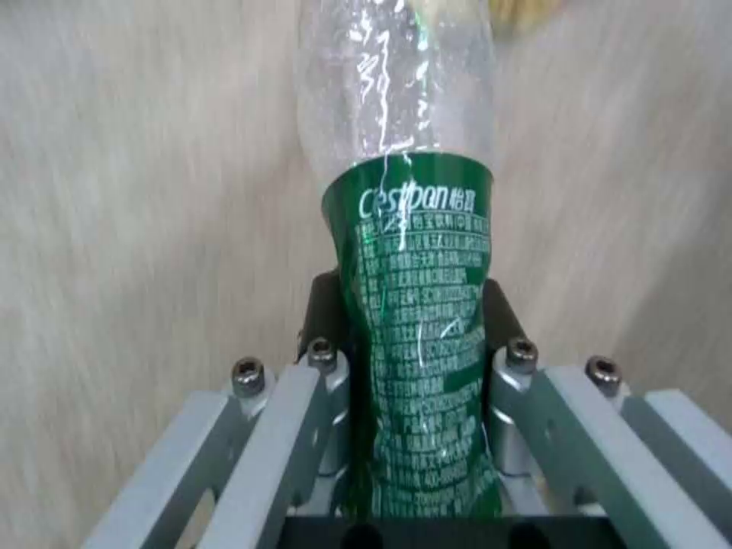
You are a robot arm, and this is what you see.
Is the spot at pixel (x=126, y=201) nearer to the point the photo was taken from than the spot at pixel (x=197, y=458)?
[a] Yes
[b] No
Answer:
b
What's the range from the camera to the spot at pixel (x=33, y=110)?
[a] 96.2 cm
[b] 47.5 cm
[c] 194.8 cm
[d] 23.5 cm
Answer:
d
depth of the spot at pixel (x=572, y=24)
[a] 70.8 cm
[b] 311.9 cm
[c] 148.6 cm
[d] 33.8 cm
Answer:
d
